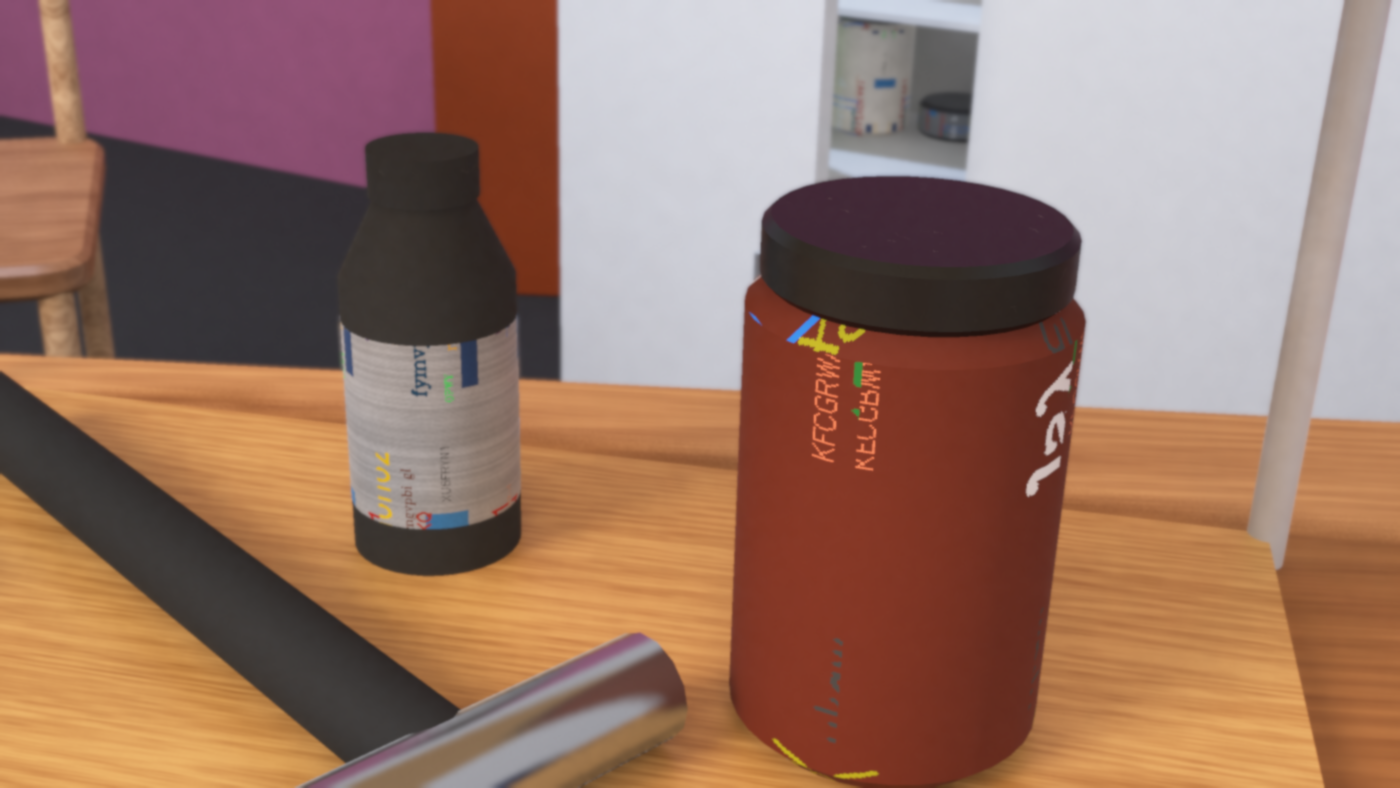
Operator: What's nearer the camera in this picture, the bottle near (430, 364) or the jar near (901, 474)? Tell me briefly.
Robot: I'd say the jar.
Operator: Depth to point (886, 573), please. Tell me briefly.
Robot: The camera is 13.6 in from point (886, 573).
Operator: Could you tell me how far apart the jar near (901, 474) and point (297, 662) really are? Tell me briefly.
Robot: ~5.8 in
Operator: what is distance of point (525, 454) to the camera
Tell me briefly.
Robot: Approximately 20.9 in.
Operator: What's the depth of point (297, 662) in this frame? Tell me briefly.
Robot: Point (297, 662) sits about 14.8 in away.
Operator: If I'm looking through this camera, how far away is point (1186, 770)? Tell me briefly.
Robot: Roughly 15.1 in.
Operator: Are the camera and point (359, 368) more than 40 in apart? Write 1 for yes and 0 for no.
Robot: 0
